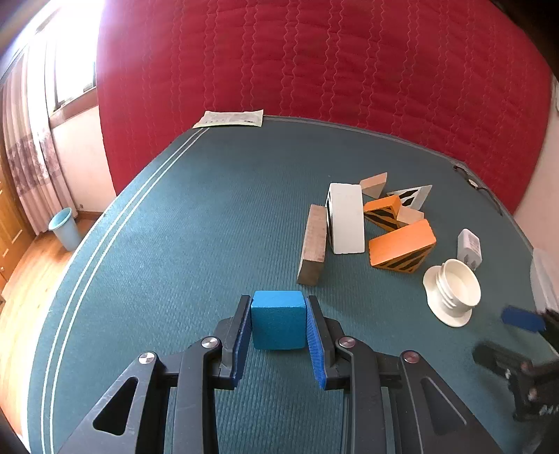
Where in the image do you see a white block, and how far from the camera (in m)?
(346, 218), 0.173 m

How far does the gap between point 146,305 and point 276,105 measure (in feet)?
1.690

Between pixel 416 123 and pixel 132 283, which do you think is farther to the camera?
pixel 416 123

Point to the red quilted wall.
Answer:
[314,59]

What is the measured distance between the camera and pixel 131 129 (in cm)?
48.8

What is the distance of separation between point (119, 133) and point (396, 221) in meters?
0.798

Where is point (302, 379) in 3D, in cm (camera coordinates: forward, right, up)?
(10.8, 1.2, -7.8)

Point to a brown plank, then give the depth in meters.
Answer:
(312, 239), 0.146 meters

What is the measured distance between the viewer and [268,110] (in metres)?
0.465

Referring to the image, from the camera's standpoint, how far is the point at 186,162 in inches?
10.76

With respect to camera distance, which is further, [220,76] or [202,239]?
[220,76]

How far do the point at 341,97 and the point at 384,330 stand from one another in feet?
1.717

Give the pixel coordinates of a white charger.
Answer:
(469,244)

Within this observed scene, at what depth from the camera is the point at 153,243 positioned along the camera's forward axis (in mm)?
169

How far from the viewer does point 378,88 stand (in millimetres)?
394

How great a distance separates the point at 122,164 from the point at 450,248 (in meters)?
0.895

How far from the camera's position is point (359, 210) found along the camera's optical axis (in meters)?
0.174

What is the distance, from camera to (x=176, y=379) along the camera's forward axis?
6.1 centimetres

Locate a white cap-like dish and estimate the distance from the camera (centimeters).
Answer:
(452, 292), 12.5 centimeters

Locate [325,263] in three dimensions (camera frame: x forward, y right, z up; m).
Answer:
(0.168, 0.035, -0.014)

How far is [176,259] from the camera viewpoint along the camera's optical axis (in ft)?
0.524

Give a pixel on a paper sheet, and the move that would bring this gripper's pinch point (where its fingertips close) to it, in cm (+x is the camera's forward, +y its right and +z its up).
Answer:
(230,118), offset (27.4, -10.9, 31.3)

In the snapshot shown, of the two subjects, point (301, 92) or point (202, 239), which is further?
point (301, 92)
